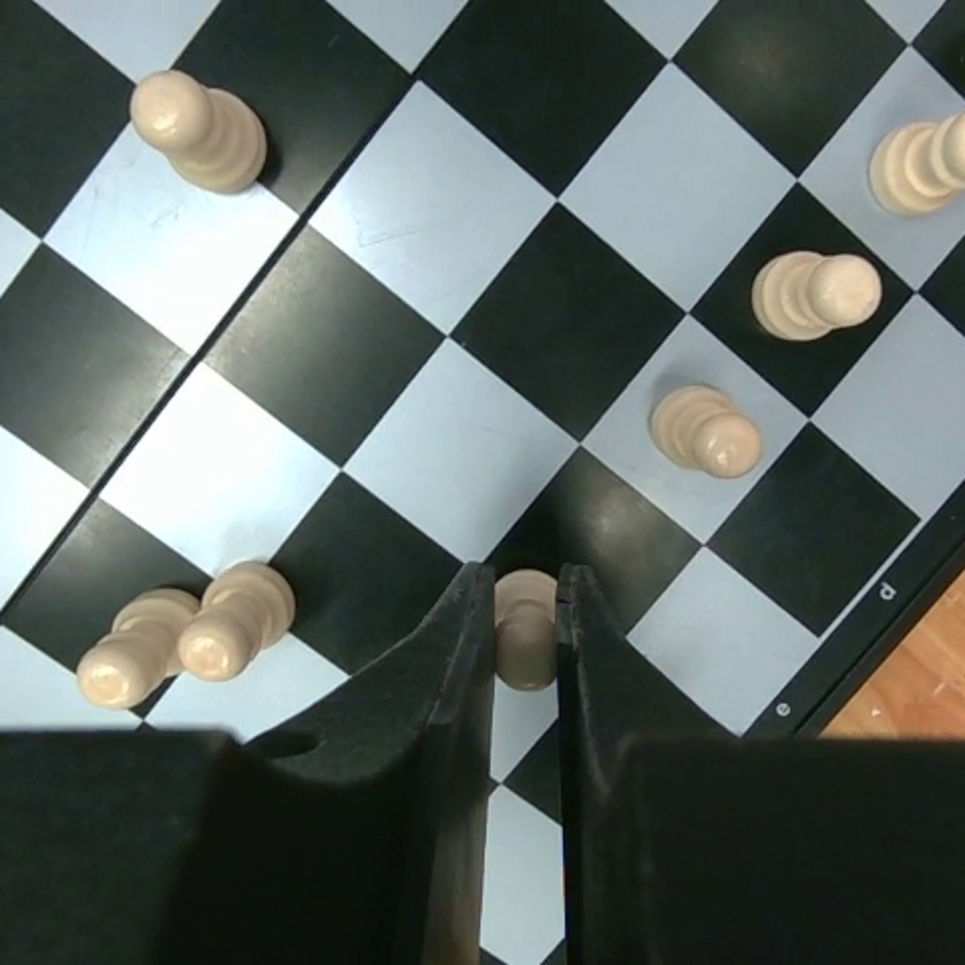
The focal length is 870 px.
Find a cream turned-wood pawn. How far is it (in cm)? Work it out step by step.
Pixel: (198, 121)
Edge pixels: (131, 98), (262, 164)
Span in the image = √((262 − 131)² + (164 − 98)²) = 147 px
True span ≈ 2.3 cm
Depth = focal length × true span / span in the image = 870 × 2.3 / 147 = 13.6 cm
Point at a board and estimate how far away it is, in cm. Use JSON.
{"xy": [320, 372], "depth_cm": 15.8}
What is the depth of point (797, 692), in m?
0.177
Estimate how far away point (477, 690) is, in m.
0.105
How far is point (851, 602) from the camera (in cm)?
17.5
